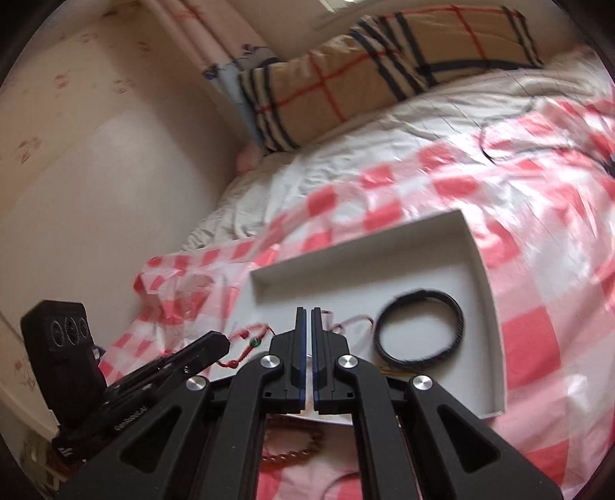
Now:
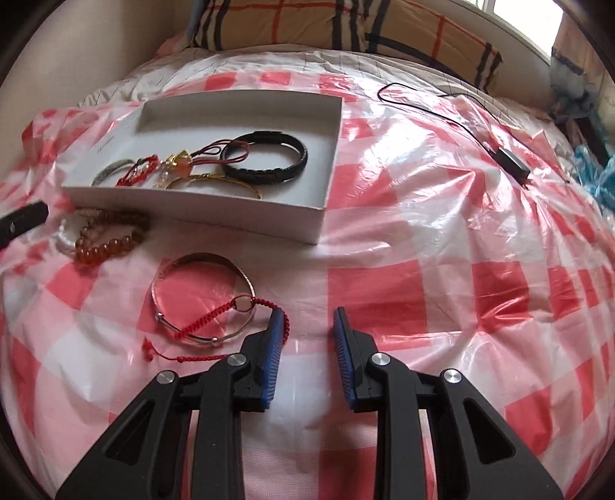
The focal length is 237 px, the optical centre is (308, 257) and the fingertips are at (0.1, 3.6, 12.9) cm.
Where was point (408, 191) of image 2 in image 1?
[571, 343]
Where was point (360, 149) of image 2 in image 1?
[515, 283]
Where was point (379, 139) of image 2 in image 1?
[528, 254]
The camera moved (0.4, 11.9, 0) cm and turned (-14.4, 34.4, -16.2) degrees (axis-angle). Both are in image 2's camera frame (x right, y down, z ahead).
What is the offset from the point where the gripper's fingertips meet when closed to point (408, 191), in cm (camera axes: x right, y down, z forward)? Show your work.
In image 1: (571, 343)
Lens distortion: too large to triangulate
Depth ≈ 17.3 cm
Right of the camera ≈ 8.0 cm
Down from the camera ≈ -5.3 cm
From the fingertips = (right, down, depth) - fingertips = (8.0, -5.3, 17.3) - (0.1, 3.6, 12.9) = (7.9, -8.9, 4.4) cm
Between the fingers? no
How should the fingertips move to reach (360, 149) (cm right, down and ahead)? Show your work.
In image 1: (515, 283)
Lens distortion: too large to triangulate
Depth ≈ 21.6 cm
Right of the camera ≈ 5.2 cm
Down from the camera ≈ -10.9 cm
From the fingertips = (right, down, depth) - fingertips = (5.2, -10.9, 21.6) - (0.1, 3.6, 12.9) = (5.1, -14.5, 8.7) cm
Between the fingers? no
